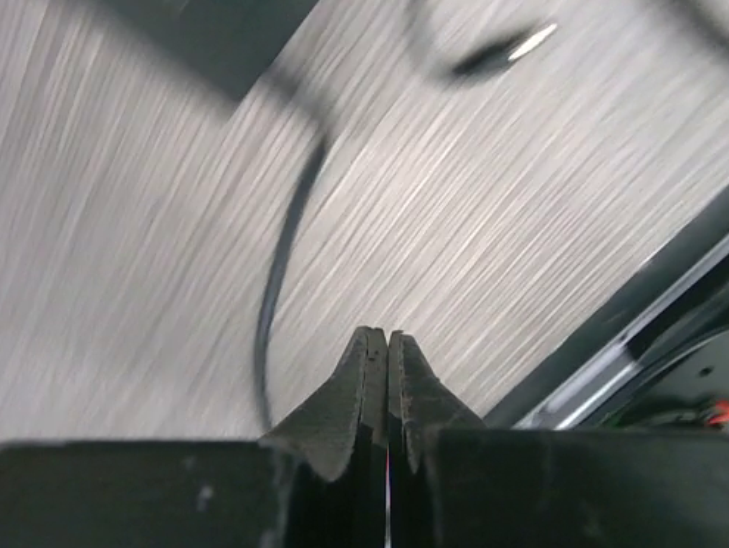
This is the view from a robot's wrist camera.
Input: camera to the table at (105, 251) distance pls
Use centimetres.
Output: 21.8cm
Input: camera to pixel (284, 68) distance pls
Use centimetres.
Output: 18.4cm
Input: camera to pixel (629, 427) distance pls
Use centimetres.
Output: 28.0cm
